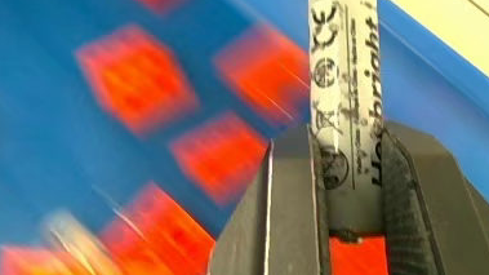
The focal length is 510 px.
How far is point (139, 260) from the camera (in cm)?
17.0
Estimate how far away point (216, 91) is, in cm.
19.8
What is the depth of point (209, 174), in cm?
18.4
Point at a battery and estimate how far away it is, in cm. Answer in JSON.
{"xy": [345, 31], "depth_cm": 9.7}
